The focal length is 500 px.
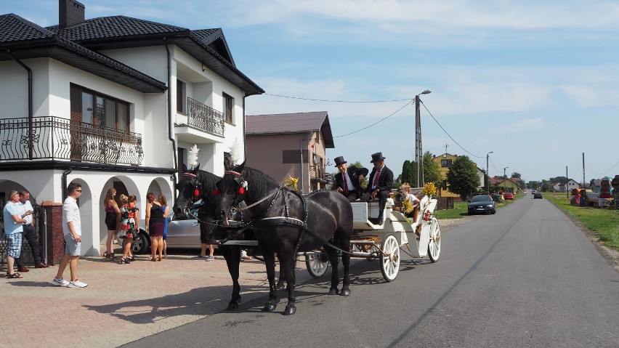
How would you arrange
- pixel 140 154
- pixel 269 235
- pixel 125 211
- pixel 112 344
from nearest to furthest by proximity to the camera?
pixel 112 344, pixel 269 235, pixel 125 211, pixel 140 154

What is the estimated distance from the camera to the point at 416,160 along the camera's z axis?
2747cm

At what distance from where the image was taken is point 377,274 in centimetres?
1006

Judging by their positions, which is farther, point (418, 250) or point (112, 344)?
point (418, 250)

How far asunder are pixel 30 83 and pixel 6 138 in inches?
66.2

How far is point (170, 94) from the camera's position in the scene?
17406 mm

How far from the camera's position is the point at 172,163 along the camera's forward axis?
17.5 metres

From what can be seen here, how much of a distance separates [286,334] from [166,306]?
8.50 ft

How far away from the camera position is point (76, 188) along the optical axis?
8469mm

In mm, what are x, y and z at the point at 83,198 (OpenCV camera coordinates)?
(-6057, 661, 13305)

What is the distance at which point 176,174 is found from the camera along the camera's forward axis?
1844 centimetres

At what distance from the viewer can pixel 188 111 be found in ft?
62.0

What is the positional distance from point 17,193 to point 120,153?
5.91 meters

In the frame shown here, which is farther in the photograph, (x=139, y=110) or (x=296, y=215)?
(x=139, y=110)

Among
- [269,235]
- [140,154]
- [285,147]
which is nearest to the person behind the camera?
[269,235]

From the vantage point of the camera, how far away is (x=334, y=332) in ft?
19.2

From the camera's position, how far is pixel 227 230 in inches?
285

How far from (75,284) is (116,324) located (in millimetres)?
2934

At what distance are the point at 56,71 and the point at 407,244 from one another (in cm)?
1028

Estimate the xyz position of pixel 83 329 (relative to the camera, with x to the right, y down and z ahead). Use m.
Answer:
(-2.86, 1.97, 6.31)

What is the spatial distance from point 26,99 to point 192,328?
1018cm

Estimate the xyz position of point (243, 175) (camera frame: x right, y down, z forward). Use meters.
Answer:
(-0.90, 0.02, 6.82)

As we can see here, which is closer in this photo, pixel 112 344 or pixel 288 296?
pixel 112 344
